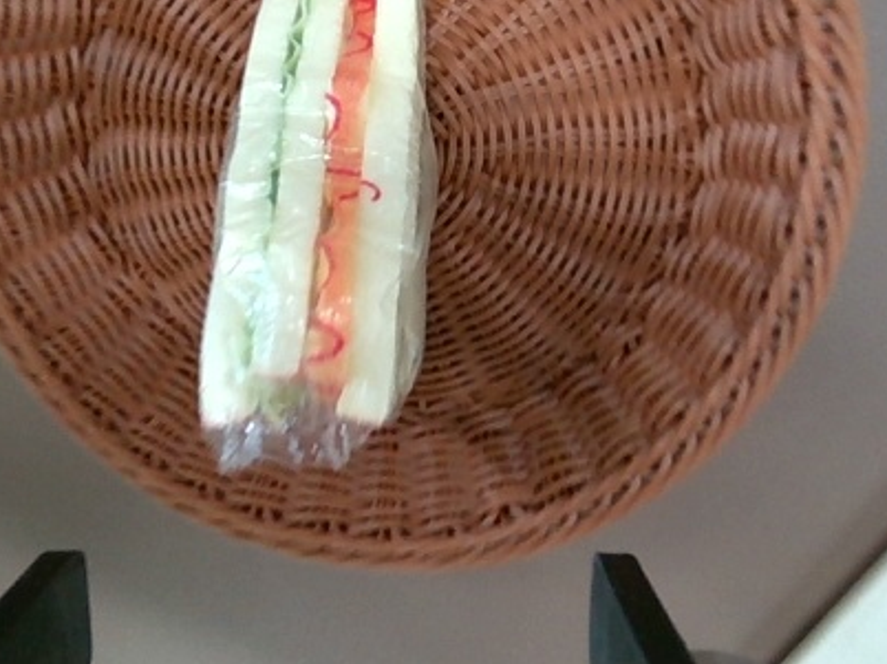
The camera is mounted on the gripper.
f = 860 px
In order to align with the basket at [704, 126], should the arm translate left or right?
Right
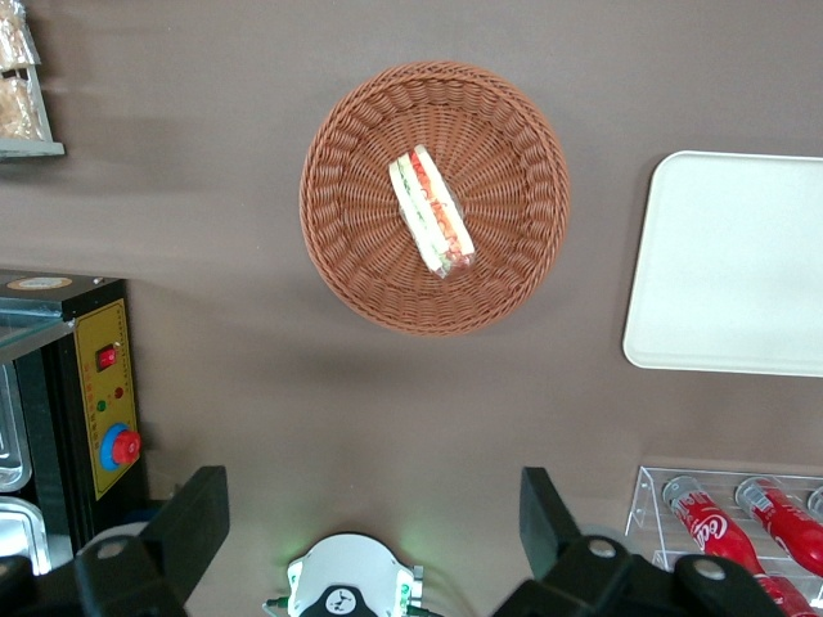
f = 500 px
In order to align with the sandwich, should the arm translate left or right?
Right
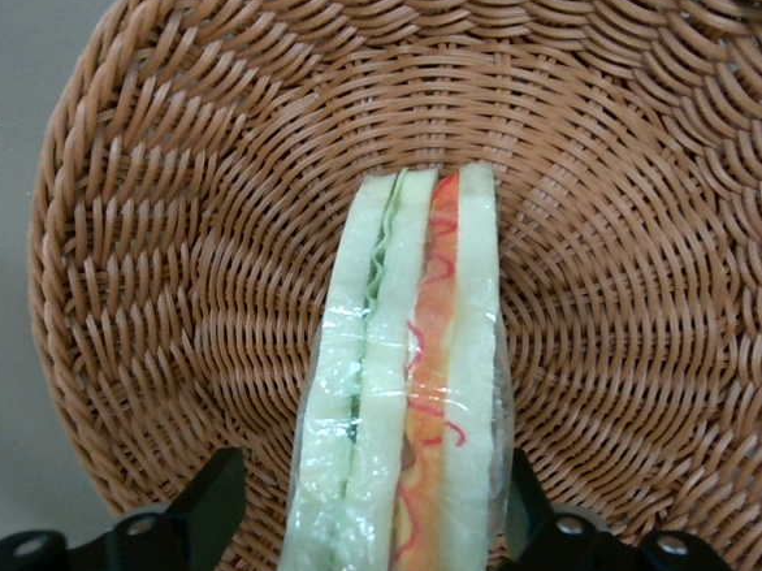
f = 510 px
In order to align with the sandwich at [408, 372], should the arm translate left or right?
Right
